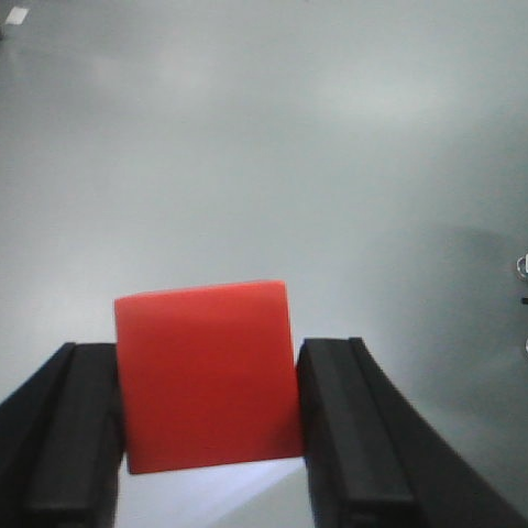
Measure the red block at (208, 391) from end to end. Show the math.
Actual size ≈ 3.5 cm
Endpoints: (198, 289), (216, 464)
Size in pixels = √((216 - 198)² + (464 - 289)²) = 176 px
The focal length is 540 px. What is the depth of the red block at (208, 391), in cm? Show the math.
Depth = focal length × actual size / size in pixels = 540 × 3.5 / 176 = 10.7 cm
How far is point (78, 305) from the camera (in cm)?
121.3
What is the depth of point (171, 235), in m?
1.319
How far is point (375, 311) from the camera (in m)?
1.242
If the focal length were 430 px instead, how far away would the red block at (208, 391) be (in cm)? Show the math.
Depth = focal length × actual size / size in pixels = 430 × 3.5 / 176 = 8.6 cm
